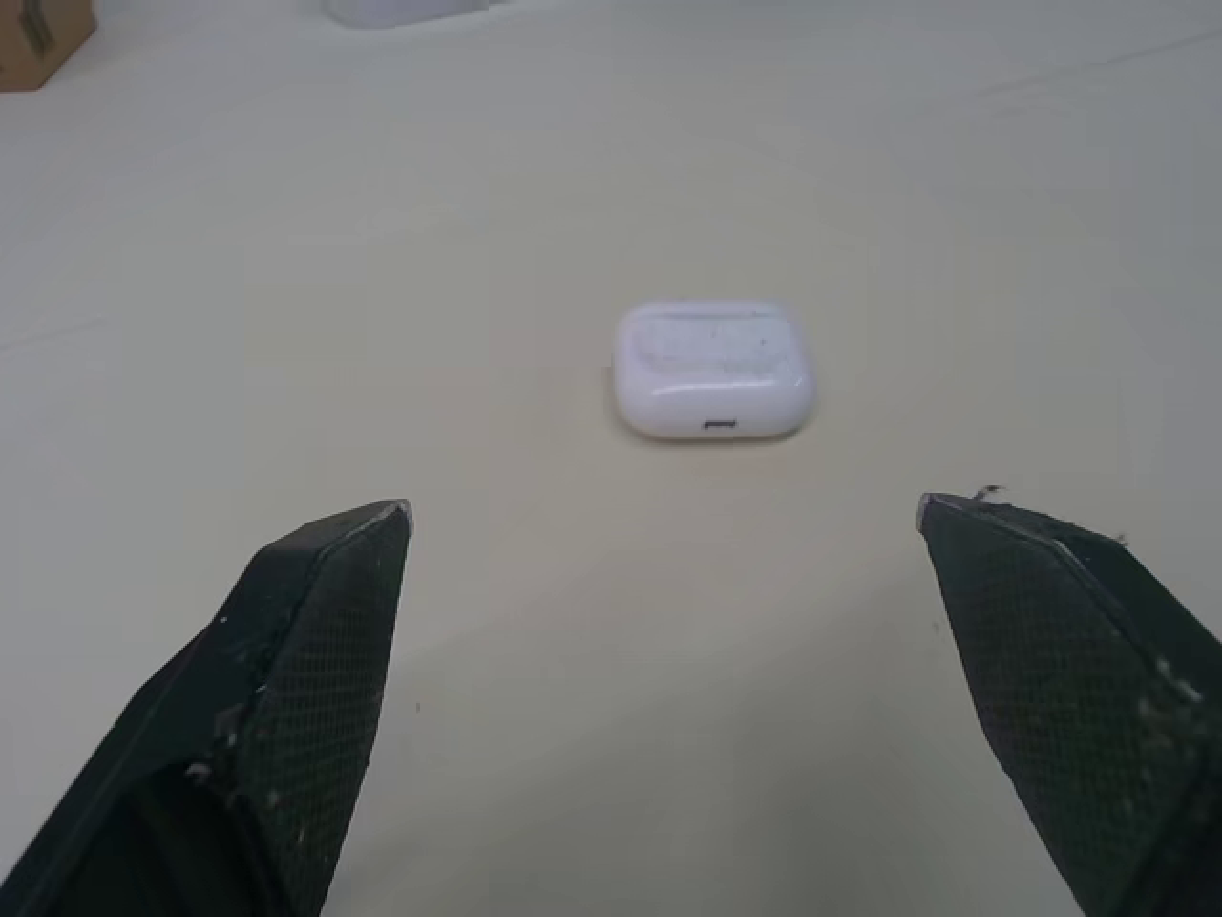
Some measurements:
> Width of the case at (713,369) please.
5.2 centimetres.
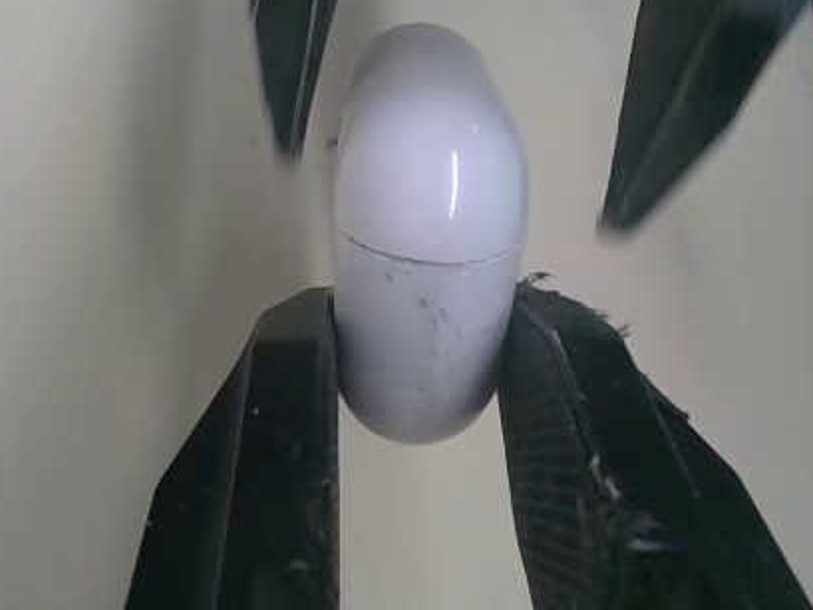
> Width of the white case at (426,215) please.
1.9 centimetres.
